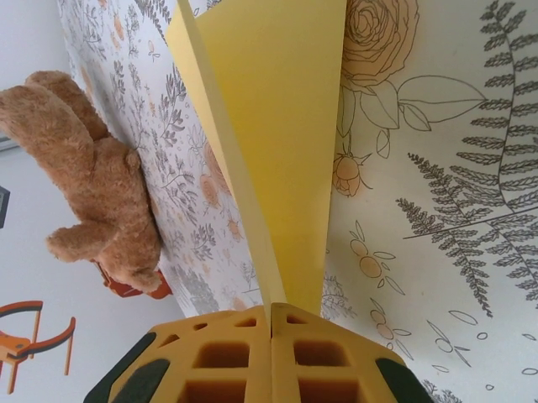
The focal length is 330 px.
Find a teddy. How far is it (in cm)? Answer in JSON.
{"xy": [47, 113], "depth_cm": 33.0}
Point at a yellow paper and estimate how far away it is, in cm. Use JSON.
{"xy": [273, 50], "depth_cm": 11.4}
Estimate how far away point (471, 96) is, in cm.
8.9
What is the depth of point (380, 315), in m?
0.159
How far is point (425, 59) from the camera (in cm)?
9.4
